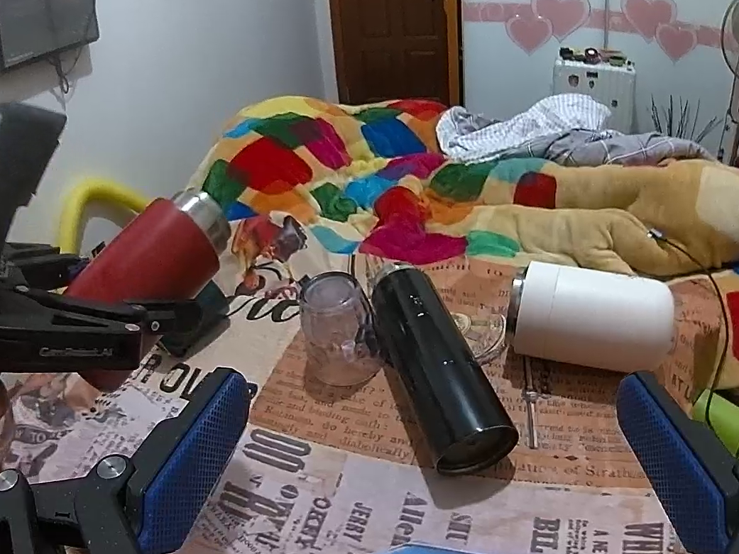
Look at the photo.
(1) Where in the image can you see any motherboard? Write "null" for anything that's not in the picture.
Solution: null
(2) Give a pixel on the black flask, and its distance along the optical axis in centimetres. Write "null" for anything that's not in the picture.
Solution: 443,372, 31.0 centimetres
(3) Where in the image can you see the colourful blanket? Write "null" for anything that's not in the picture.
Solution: 443,188
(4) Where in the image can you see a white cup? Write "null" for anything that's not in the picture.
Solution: 595,316
